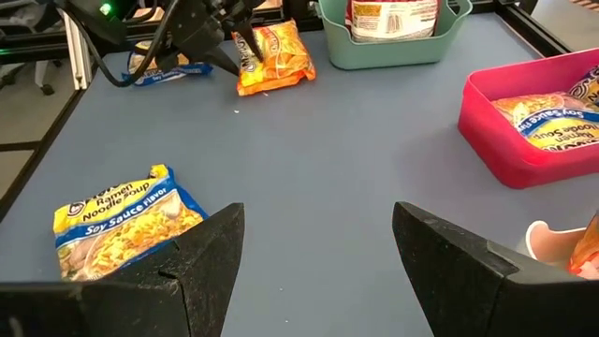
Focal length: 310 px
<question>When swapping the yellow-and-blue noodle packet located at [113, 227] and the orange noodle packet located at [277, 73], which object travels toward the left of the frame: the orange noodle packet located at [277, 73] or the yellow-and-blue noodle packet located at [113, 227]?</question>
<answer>The orange noodle packet</answer>
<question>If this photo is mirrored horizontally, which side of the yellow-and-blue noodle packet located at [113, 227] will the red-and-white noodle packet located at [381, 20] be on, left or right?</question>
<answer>Left</answer>
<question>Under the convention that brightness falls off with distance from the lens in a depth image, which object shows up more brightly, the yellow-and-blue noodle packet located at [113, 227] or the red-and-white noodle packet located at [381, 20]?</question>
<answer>The yellow-and-blue noodle packet</answer>
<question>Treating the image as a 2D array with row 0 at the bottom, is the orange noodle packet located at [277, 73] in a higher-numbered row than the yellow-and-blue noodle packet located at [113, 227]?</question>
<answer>Yes</answer>
